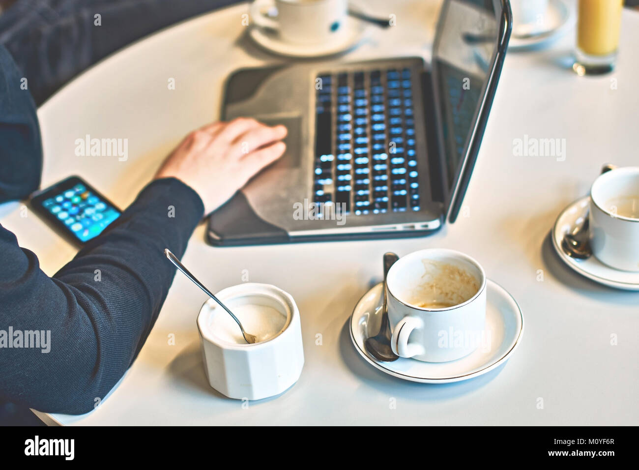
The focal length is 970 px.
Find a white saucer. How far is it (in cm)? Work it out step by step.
Position in the image: (450, 370)
Edges: (353, 342), (521, 337)
Span in pixels = √((521 - 353)² + (342 - 337)²) = 168 px
Real span ≈ 14.9 cm
Distance from the camera = focal length · real span / span in pixels = 970 · 14.9 / 168 = 86.0 cm
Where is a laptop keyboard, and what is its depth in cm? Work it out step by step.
Position in the image: (366, 141)
Edges: (361, 71), (371, 213)
Span in pixels = √((371 - 361)² + (213 - 71)²) = 142 px
Real span ≈ 16.5 cm
Distance from the camera = focal length · real span / span in pixels = 970 · 16.5 / 142 = 112.7 cm
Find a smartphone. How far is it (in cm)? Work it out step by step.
Position in the image: (74, 210)
Edges: (31, 196), (112, 221)
Span in pixels = √((112 - 31)² + (221 - 196)²) = 85 px
Real span ≈ 9.3 cm
Distance from the camera = focal length · real span / span in pixels = 970 · 9.3 / 85 = 106.1 cm
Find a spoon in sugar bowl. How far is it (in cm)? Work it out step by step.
Position in the image: (208, 293)
Edges: (164, 249), (256, 341)
Span in pixels = √((256 - 164)² + (341 - 249)²) = 130 px
Real span ≈ 11.5 cm
Distance from the camera = focal length · real span / span in pixels = 970 · 11.5 / 130 = 85.8 cm
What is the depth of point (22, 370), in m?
0.827
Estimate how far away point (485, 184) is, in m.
1.066
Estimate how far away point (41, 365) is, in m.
0.831
